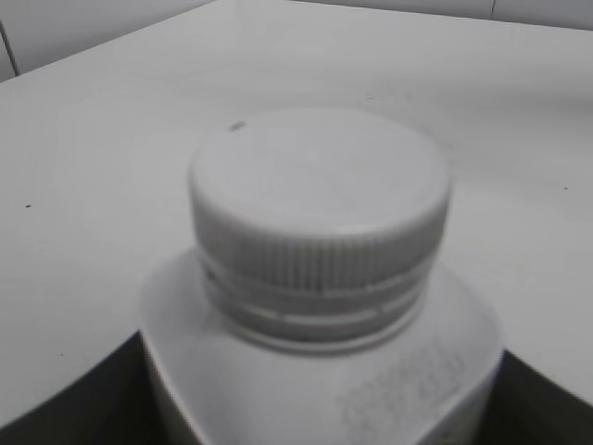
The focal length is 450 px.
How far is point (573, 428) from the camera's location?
0.07 metres

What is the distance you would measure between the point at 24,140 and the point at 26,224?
99 millimetres

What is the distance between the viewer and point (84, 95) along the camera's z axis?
363 mm

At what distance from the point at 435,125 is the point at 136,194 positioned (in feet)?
0.68

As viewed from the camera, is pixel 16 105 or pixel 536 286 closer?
pixel 536 286

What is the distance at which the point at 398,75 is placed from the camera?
0.40 m

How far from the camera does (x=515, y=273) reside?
0.683 feet

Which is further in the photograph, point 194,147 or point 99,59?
point 99,59

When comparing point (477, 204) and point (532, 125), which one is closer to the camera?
point (477, 204)

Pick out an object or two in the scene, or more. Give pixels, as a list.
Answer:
- cap (320, 209)

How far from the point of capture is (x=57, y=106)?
0.35 m

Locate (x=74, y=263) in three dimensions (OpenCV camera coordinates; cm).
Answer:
(-10.1, 2.6, 21.0)

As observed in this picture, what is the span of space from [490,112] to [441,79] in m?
0.07

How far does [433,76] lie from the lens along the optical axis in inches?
15.81

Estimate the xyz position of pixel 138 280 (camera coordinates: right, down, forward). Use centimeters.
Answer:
(-6.9, 3.2, 20.1)

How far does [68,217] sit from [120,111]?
12.8 centimetres

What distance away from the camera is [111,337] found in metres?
0.18

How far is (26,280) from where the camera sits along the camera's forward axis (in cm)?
20.1
